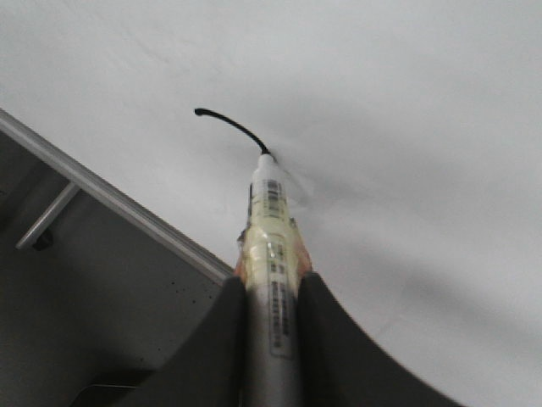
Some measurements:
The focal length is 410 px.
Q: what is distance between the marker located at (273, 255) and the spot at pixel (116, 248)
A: 1135 mm
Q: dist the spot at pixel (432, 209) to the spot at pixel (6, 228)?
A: 1349 mm
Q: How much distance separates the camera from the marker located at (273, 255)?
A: 129 mm
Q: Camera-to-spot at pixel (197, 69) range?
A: 181 mm
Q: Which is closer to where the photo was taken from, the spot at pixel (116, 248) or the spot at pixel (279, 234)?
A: The spot at pixel (279, 234)
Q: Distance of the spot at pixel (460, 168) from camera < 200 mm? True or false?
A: True
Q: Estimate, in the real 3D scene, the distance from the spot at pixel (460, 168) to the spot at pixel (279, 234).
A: 65 mm
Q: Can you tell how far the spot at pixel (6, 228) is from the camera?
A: 1211 mm
